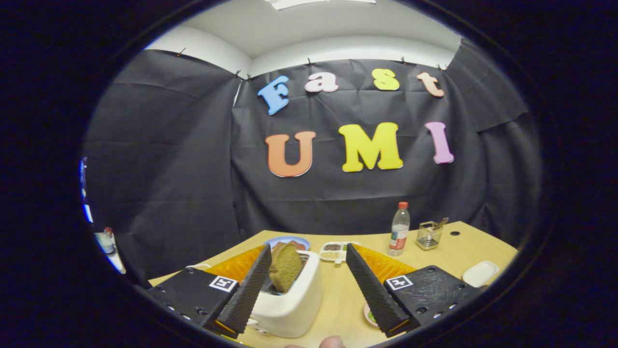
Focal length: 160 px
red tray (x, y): not visible
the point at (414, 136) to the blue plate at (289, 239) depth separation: 11.7 cm
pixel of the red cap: (403, 206)
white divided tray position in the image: (333, 251)
